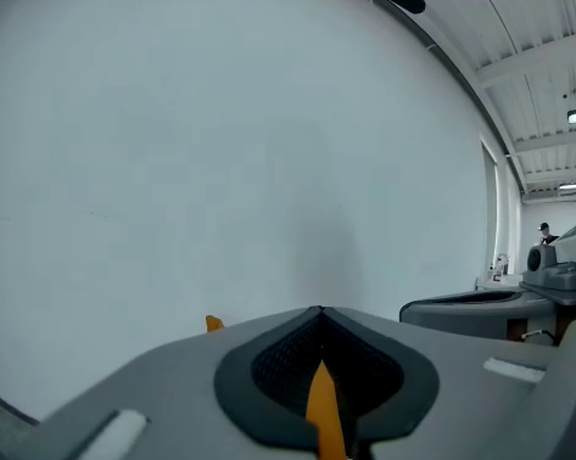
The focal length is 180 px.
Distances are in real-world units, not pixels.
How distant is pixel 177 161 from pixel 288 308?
496 mm

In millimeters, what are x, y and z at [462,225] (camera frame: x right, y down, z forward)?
(1135, -16, 886)

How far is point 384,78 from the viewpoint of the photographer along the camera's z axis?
0.651 m

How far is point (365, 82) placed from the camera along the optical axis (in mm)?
612

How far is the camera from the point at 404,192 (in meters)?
0.680

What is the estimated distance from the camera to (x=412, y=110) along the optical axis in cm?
71.4

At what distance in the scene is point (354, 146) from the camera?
594 millimetres

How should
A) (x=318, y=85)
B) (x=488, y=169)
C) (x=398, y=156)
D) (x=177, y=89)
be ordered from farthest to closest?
(x=488, y=169) → (x=398, y=156) → (x=318, y=85) → (x=177, y=89)

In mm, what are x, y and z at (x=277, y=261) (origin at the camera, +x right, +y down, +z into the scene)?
(-31, 86, 513)

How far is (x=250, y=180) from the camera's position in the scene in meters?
0.485

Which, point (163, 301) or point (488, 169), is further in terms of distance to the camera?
point (488, 169)

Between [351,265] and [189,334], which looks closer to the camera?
[189,334]

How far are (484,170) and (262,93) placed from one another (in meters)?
2.020

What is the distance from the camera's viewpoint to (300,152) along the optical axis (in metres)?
0.528

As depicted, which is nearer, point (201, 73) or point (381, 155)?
point (201, 73)

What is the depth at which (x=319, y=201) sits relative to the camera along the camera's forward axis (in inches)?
21.73

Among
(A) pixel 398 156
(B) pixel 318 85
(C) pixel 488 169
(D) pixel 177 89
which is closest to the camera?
(D) pixel 177 89

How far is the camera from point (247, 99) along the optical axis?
471 mm

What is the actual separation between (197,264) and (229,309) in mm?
143

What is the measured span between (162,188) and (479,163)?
2160mm

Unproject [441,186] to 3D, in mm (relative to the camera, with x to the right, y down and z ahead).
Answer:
(849, -240, 792)

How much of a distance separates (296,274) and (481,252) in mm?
1676

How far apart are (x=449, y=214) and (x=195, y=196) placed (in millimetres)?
1233
